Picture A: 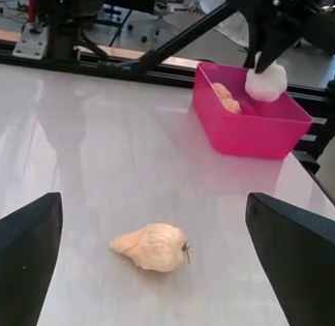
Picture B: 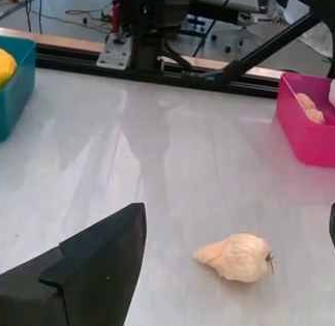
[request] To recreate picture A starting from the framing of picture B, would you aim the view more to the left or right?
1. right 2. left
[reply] 1. right
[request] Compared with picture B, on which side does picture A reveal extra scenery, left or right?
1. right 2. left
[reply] 1. right
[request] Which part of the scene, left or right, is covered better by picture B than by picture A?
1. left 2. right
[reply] 1. left
